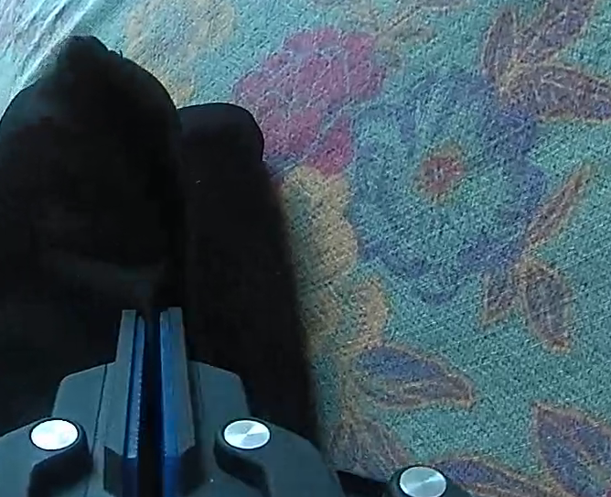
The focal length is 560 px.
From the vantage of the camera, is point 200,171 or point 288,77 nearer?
point 200,171

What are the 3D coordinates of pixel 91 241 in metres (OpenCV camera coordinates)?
(-0.059, -0.002, 0.149)

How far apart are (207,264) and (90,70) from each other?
0.206 ft

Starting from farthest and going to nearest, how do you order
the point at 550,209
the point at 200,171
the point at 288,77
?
1. the point at 288,77
2. the point at 200,171
3. the point at 550,209

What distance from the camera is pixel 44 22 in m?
0.35

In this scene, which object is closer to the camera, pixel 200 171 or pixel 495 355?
pixel 495 355

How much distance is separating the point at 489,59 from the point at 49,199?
127mm

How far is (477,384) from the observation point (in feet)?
0.43

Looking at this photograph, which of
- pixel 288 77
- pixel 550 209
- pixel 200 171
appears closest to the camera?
pixel 550 209

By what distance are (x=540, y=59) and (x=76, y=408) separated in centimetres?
13.3

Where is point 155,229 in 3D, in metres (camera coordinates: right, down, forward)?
(-0.041, -0.005, 0.152)

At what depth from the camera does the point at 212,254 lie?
0.500 feet

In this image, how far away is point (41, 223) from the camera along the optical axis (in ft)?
0.47

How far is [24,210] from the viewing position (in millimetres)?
143

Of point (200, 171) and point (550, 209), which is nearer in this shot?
point (550, 209)

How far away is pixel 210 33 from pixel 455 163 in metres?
0.13

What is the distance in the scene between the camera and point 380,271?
0.510ft

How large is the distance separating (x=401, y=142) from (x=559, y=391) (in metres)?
0.08

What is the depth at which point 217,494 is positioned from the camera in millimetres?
74

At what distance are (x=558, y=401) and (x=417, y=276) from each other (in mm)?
50

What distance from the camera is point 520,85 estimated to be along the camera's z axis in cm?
13.6

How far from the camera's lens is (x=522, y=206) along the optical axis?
5.19 inches

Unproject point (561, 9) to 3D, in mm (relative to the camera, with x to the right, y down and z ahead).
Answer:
(72, -59, 130)
